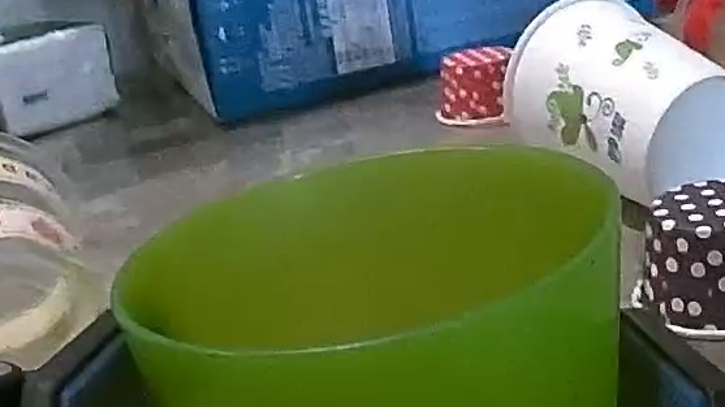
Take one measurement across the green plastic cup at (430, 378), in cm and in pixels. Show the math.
Actual span: about 6.3 cm
Opposite edges: (141, 371), (615, 383)
Span in the image = sqrt((615 - 141)^2 + (383 - 371)^2) = 474 px
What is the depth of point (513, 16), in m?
0.605
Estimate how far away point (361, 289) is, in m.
0.167
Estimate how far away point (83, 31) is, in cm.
61.8
